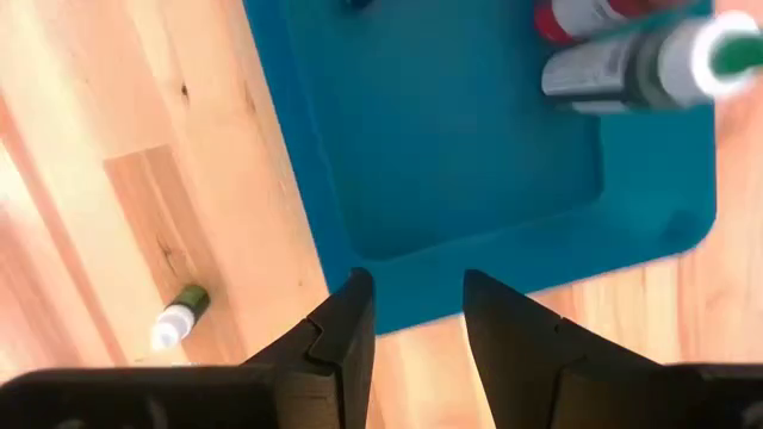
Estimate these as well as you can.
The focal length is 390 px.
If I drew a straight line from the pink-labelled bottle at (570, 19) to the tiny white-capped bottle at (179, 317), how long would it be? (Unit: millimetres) Looks like 248 millimetres.
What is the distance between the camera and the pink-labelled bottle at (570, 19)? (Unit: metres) Roughly 0.183 metres.
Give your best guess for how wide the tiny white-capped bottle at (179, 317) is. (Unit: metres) Maybe 0.018 metres.
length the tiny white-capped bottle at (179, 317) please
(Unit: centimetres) Roughly 4.3 centimetres at its longest.
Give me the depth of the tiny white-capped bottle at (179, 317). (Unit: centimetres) Depth: 20.6 centimetres.
